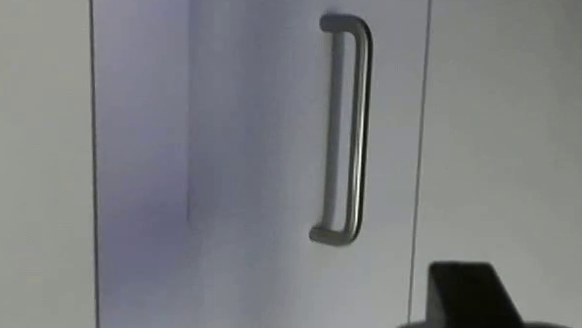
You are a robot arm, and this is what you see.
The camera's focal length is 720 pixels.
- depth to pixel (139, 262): 26.5 centimetres.
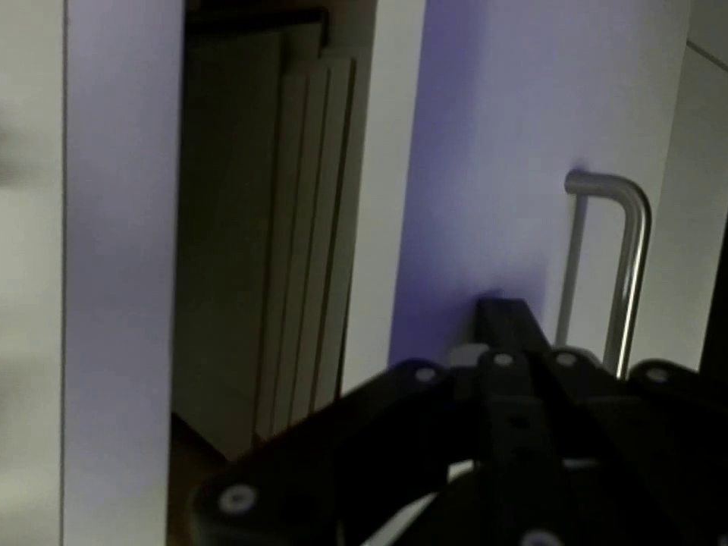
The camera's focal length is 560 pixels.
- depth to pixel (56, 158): 20.3 centimetres.
